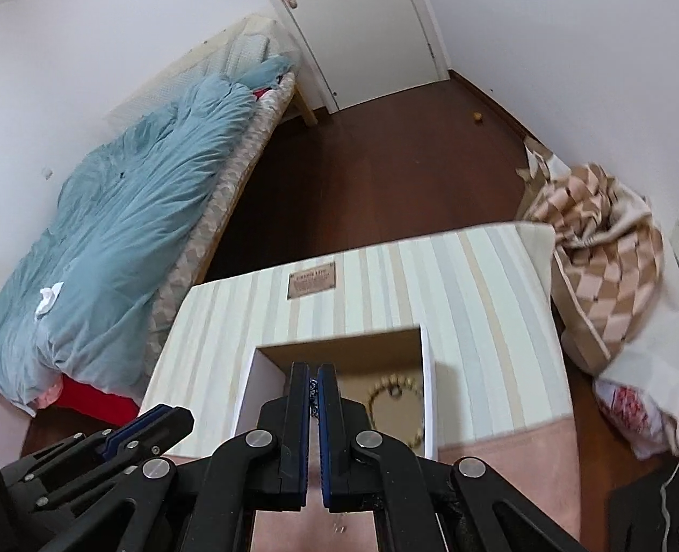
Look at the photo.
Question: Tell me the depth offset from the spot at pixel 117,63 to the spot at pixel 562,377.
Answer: -143.6 cm

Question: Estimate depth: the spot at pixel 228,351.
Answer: 44.6 cm

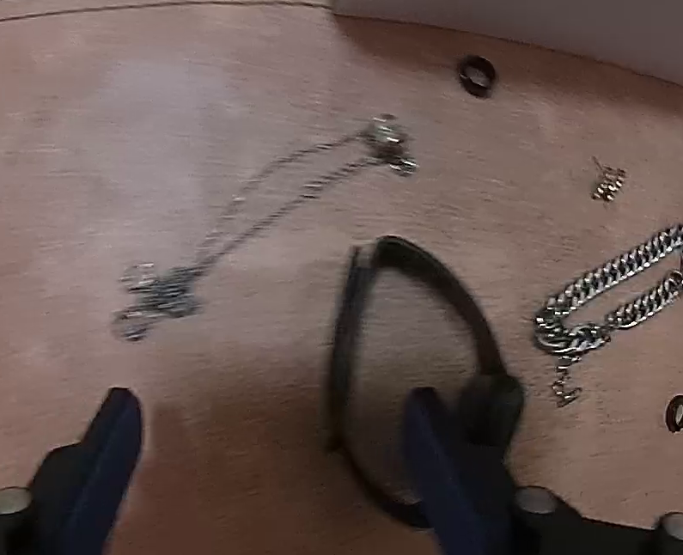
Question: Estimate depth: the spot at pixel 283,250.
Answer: 14.9 cm

